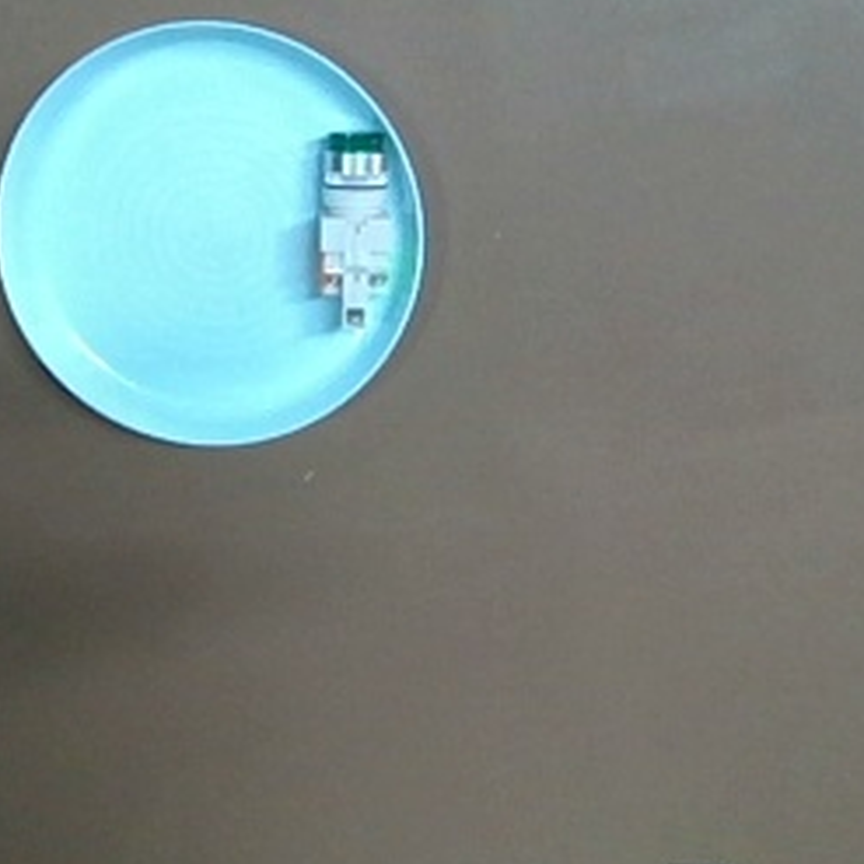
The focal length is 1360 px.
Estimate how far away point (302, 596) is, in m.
0.648
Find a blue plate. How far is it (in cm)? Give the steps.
Position in the image: (152, 225)
Edges: (209, 22), (209, 445)
Size in pixels = 445 - 22 = 423 px
Real size: about 18.5 cm
Depth = focal length * real size / size in pixels = 1360 * 18.5 / 423 = 59.5 cm
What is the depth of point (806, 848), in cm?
68.7
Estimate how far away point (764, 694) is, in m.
0.663
